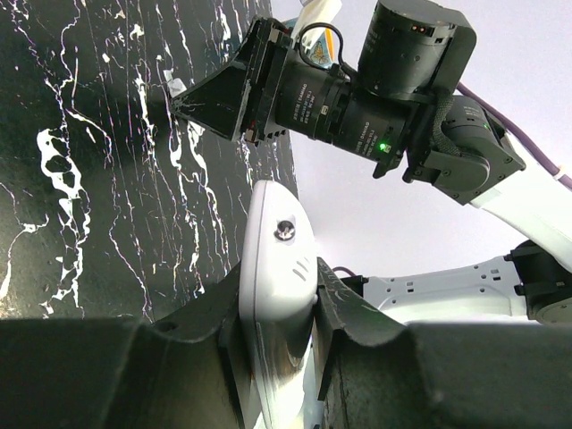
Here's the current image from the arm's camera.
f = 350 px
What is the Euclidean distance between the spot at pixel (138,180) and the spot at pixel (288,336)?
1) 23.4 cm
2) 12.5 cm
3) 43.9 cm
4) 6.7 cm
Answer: 1)
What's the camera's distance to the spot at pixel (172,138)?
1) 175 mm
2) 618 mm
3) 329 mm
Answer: 3)
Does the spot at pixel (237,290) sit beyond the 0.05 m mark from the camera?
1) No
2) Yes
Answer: 2)
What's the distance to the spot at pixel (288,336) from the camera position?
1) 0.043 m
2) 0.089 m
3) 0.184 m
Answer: 2)
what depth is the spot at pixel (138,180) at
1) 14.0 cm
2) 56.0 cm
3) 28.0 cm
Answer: 3)
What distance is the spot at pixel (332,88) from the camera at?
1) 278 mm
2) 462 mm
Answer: 1)
